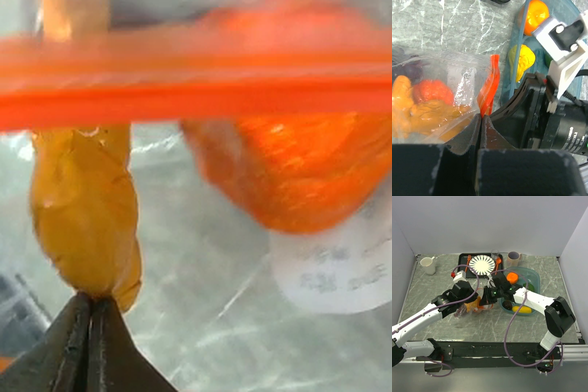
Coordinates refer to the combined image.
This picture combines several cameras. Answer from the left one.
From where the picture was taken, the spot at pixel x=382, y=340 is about 9.2 inches away.
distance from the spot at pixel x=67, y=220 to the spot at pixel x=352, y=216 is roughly 4.6 inches
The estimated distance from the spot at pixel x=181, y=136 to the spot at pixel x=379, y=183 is 4.1 inches.
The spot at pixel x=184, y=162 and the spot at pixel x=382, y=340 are 4.6 inches apart.
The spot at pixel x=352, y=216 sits 8.2 inches from the camera.
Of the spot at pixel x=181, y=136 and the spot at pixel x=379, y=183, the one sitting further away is the spot at pixel x=181, y=136.
